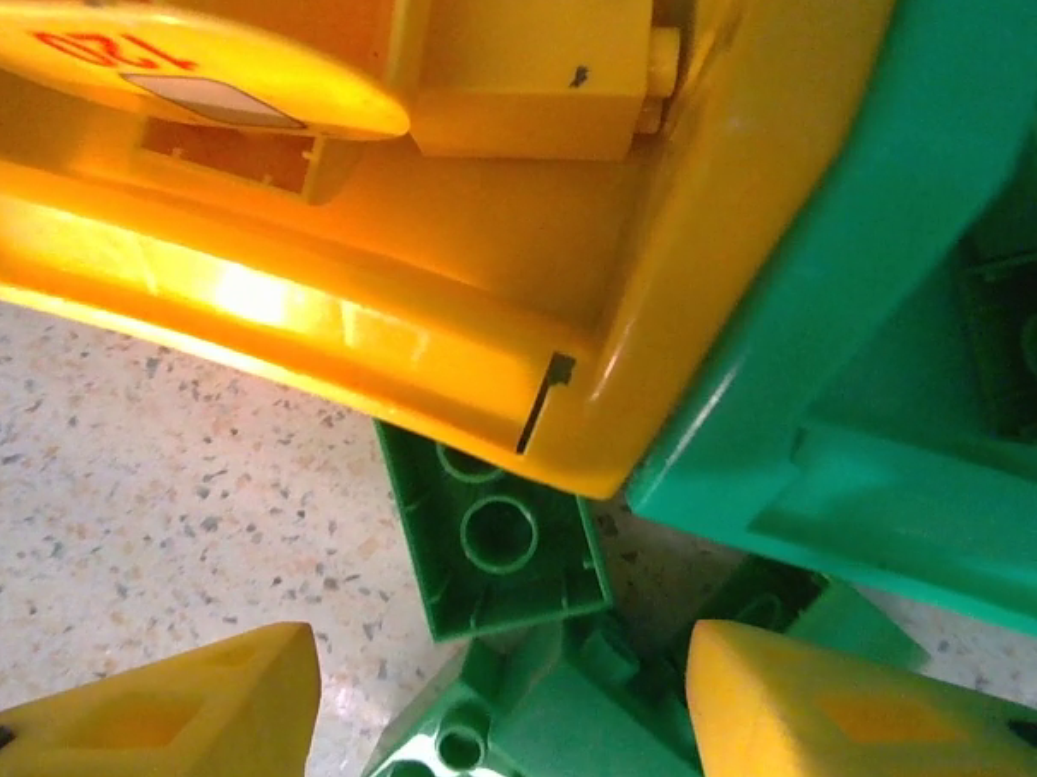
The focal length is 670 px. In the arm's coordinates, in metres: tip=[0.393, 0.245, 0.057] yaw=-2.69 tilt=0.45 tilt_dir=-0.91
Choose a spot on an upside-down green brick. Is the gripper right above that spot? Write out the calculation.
Upside-down green brick: pixel (498, 538)
Where the gripper would land: (512, 610)
Gap right in the picture ≈ -0.002 m
Gap up in the picture ≈ 0.011 m
Picture right, in the arm's axes = (cos(yaw), sin(yaw)) = (cos(-2.69), sin(-2.69)) = (-0.900, -0.436)
Picture up, in the arm's axes = (-sin(yaw), cos(yaw)) = (0.436, -0.900)
Move = gap right * picture right + gap up * picture up = -0.002 * (-0.900, -0.436) + 0.011 * (0.436, -0.900) = (0.007, -0.009) m
Target = tip + move = (0.393, 0.245) + (0.007, -0.009) = (0.400, 0.236) m
Distance to move = sqrt(0.007^2 + (-0.009)^2) = 0.011 m
Lined up (within 0.02 m)? 0.011 < 0.02, so yes
